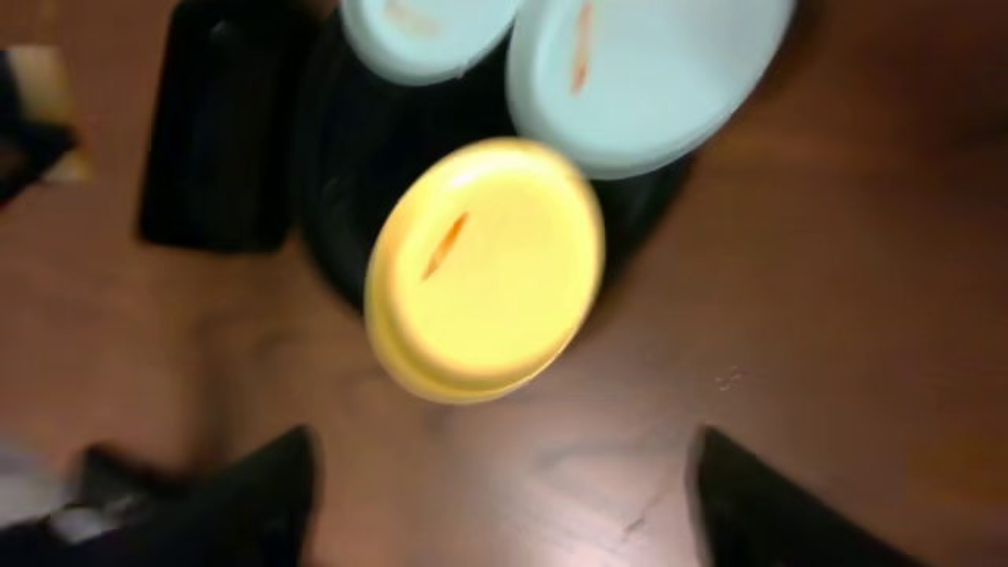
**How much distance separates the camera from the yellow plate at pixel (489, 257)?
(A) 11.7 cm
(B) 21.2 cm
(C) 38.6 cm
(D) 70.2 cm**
C

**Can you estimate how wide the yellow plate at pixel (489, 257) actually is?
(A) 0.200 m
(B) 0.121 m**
A

